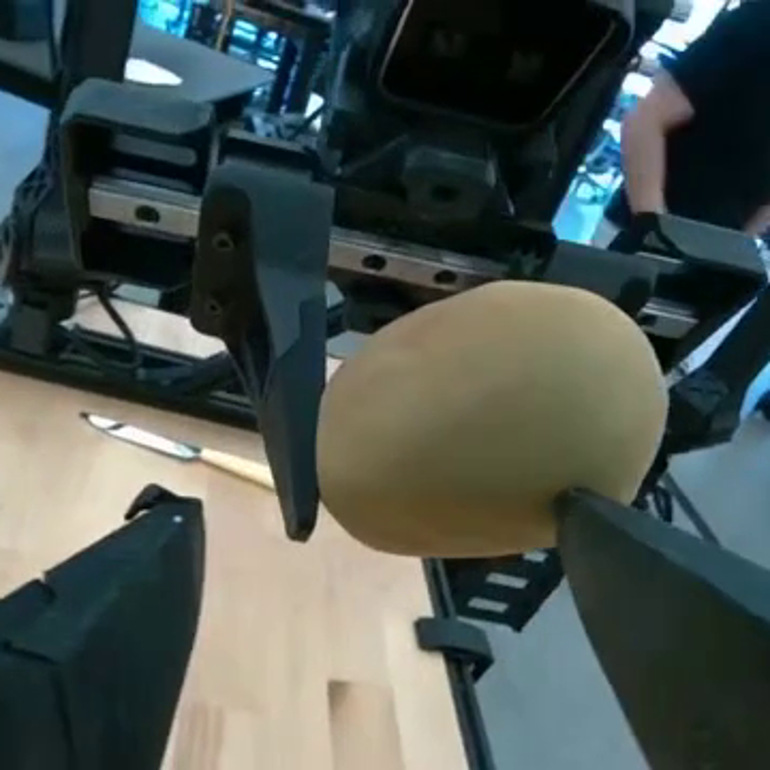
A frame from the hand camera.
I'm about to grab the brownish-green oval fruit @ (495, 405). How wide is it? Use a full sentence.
A gripper closing on the brownish-green oval fruit @ (495, 405) needs an opening of about 0.054 meters.
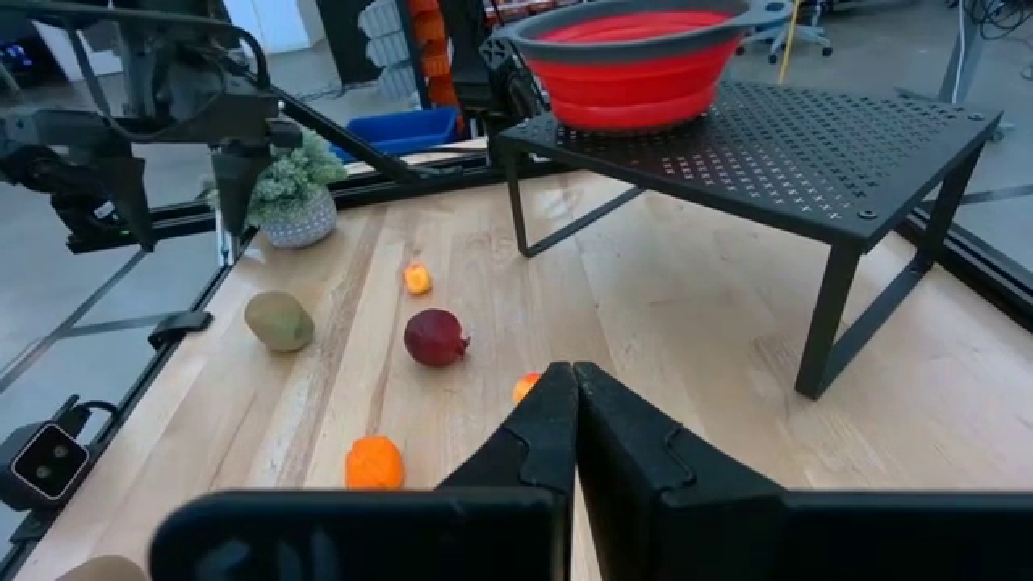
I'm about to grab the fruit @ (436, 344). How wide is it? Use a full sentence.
A gripper closing on the fruit @ (436, 344) needs an opening of about 0.048 meters.
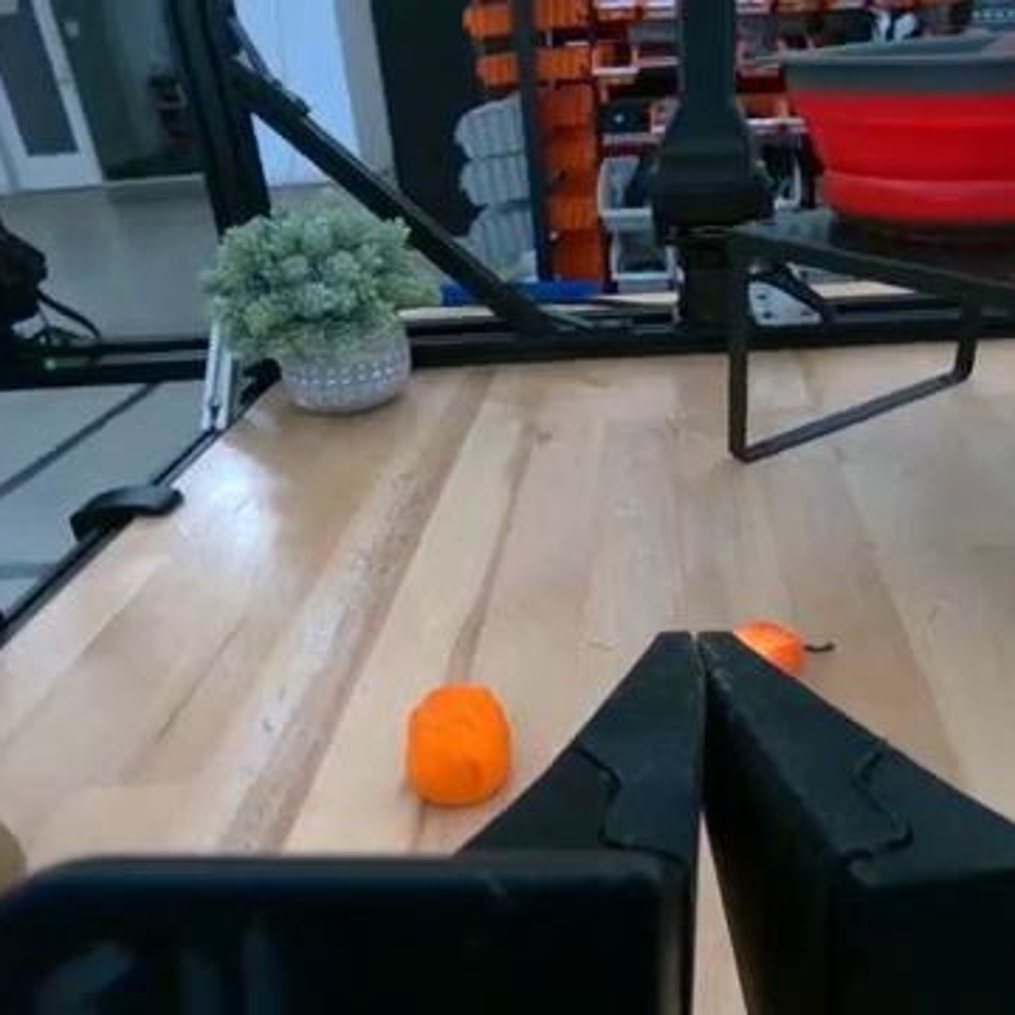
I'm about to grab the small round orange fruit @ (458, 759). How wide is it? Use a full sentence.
A gripper closing on the small round orange fruit @ (458, 759) needs an opening of about 0.035 meters.
